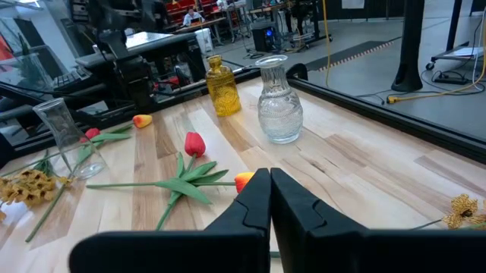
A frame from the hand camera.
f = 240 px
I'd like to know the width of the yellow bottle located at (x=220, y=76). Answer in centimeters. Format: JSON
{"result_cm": 6.1}
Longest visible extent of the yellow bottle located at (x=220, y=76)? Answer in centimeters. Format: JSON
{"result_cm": 13.2}
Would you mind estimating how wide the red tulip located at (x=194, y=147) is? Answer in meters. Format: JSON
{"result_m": 0.032}
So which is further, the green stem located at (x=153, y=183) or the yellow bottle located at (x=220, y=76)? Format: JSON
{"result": "yellow bottle"}
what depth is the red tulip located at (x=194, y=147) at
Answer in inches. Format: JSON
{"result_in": 16.0}
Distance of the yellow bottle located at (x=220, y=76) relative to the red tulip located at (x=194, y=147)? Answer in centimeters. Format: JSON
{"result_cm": 19.1}
